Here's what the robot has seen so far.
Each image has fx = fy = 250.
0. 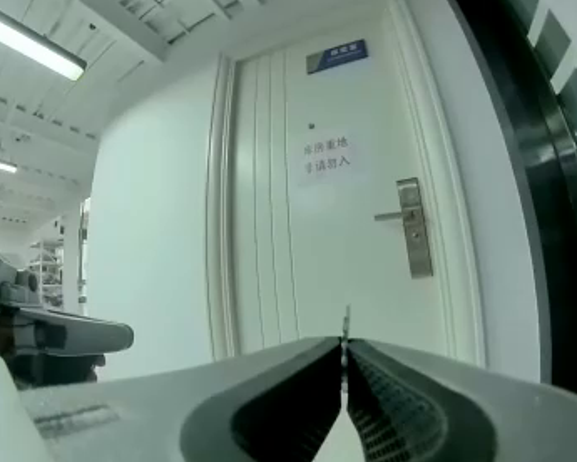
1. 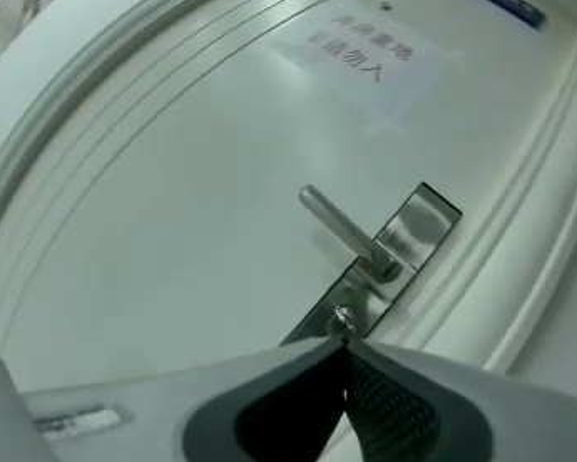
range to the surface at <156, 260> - 358 millimetres
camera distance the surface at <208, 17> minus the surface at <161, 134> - 77 millimetres
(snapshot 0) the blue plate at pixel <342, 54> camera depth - 947 millimetres
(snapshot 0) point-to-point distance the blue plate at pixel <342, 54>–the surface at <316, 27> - 237 millimetres
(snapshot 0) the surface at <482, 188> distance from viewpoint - 605 millimetres
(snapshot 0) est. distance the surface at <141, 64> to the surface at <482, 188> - 2718 millimetres
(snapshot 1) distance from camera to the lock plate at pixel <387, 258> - 229 millimetres
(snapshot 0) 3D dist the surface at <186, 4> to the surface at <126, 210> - 1460 millimetres
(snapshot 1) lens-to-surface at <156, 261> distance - 358 millimetres
